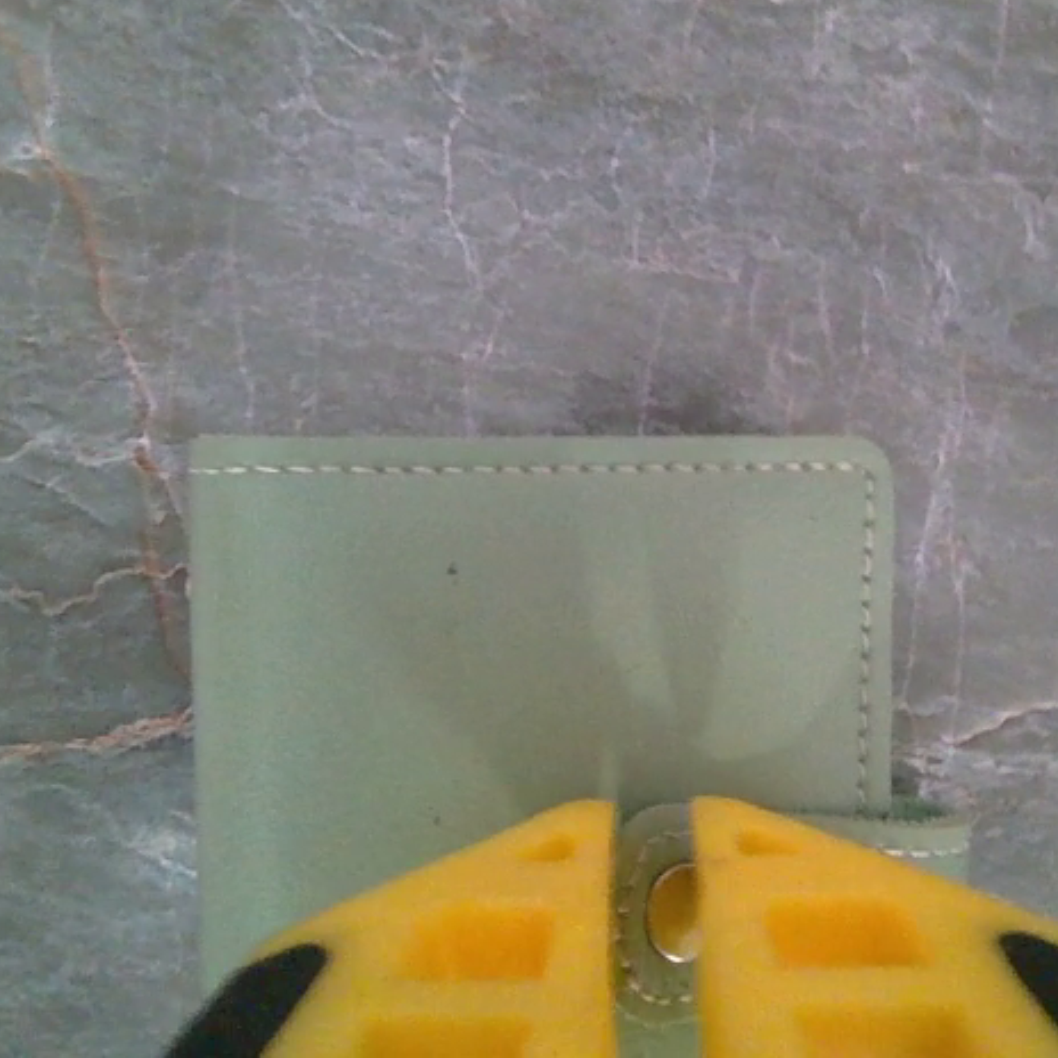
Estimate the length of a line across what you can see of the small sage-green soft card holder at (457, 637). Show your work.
Actual span ≈ 7.5 cm
Opposite edges: (197, 711), (888, 693)
Apparent span = sqrt((888 - 197)^2 + (711 - 693)^2) = 691 px
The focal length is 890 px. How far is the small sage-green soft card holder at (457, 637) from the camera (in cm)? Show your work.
Distance from the camera = focal length * actual span / apparent span = 890 * 7.5 / 691 = 9.7 cm
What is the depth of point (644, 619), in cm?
9.7
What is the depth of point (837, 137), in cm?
10.7
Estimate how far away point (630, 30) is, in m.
0.105
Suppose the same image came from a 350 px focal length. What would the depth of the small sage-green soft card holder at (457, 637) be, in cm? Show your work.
Distance from the camera = focal length * actual span / apparent span = 350 * 7.5 / 691 = 3.8 cm
